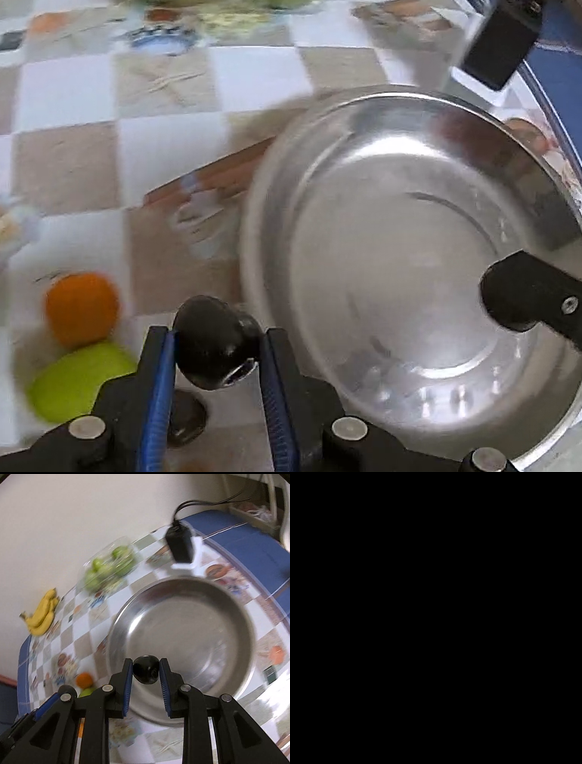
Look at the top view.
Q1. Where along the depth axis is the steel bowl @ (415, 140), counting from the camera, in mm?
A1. ~297 millimetres.

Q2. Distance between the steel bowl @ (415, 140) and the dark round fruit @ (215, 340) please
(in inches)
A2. ~9 inches.

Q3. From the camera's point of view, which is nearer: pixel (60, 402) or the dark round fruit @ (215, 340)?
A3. The dark round fruit @ (215, 340).

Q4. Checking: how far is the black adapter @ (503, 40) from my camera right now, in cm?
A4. ~28 centimetres.

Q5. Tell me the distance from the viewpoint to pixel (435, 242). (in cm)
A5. ~28 centimetres.

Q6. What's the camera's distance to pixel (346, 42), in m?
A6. ~0.34 metres.

